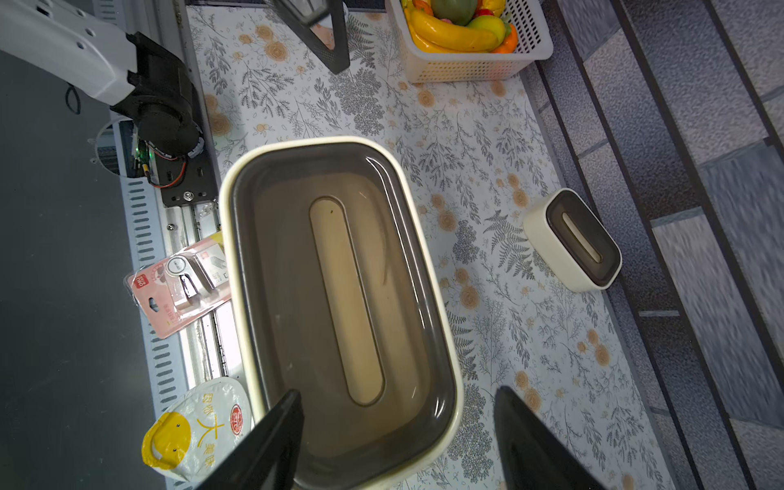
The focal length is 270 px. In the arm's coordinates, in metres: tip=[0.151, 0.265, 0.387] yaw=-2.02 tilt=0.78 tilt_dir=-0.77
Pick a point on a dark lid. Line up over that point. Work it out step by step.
Dark lid: at (341, 308)
Spot straight below the gripper: (357, 369)
Error right in the picture ≈ -0.012 m
Error up in the picture ≈ 0.035 m
Picture right, in the arm's axes = (cos(yaw), sin(yaw)) = (cos(-2.02), sin(-2.02)) = (-0.434, -0.901)
Picture up, in the arm's axes = (-sin(yaw), cos(yaw)) = (0.901, -0.434)
Move = error right × picture right + error up × picture up = -0.012 × (-0.434, -0.901) + 0.035 × (0.901, -0.434) = (0.037, -0.004) m
Goal = tip + move = (0.151, 0.265) + (0.037, -0.004) = (0.188, 0.261) m
Length of the move = √(0.037² + (-0.004)²) = 0.037 m
Lined up before moving (within 0.02 m)? 0.037 ≥ 0.02, so no
